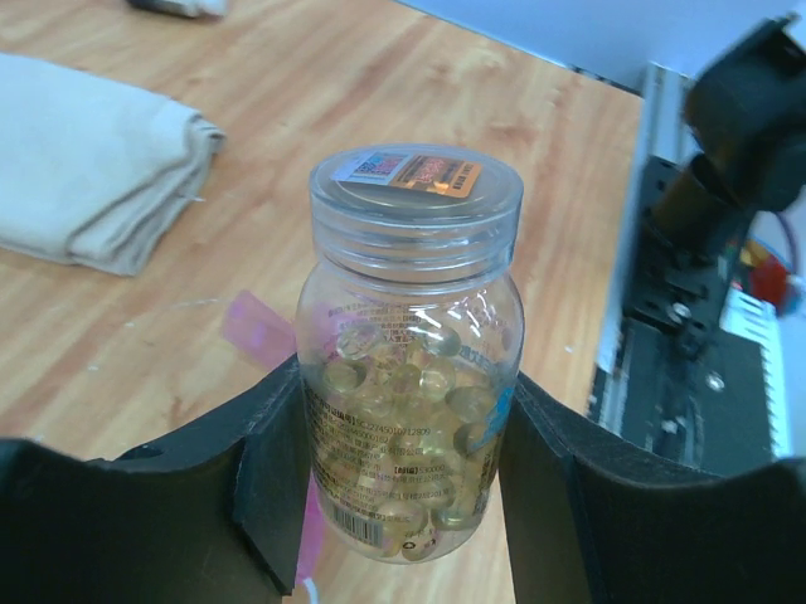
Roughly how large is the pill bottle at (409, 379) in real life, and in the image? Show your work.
Physical size ≈ 9.1 cm
Edges: (409, 145), (409, 563)
Size in the image = 563 - 145 = 418 px
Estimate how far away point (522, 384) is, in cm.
11.9
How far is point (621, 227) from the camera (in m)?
0.398
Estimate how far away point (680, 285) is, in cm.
35.4
